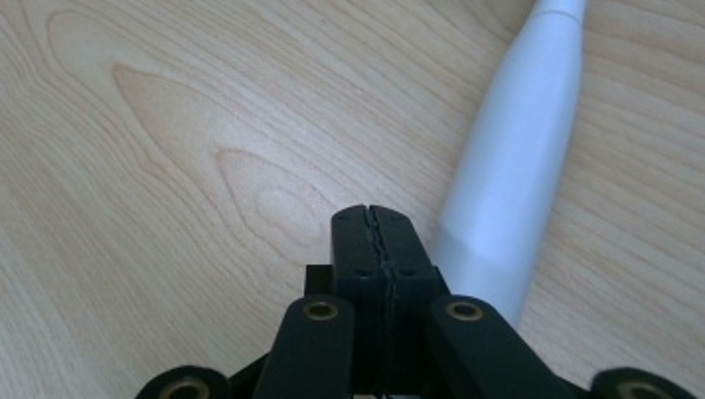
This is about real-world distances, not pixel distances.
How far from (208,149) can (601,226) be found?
11.8cm

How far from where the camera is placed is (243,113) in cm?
14.1

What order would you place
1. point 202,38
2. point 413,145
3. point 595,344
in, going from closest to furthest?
point 595,344
point 413,145
point 202,38

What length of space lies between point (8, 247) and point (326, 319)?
0.392ft

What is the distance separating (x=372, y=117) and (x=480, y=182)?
0.040 m

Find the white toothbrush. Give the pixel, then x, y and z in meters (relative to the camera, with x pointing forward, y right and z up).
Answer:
(506, 184), at (0.115, 0.040, 0.004)

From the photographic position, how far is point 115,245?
0.126 m

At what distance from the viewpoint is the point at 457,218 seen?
0.312 feet

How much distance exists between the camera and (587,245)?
0.118m

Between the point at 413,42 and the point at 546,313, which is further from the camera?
the point at 413,42

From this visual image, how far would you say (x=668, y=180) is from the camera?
4.85 inches

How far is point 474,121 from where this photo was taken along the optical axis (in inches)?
5.21

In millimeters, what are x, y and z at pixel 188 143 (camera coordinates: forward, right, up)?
(138, -53, 18)

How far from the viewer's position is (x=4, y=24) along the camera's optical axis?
16.3 centimetres

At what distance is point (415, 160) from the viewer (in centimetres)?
13.0

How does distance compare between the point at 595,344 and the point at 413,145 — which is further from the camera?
the point at 413,145

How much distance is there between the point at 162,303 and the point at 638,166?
5.54 inches

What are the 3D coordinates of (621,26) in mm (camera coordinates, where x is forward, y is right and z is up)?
(143, 86, 55)
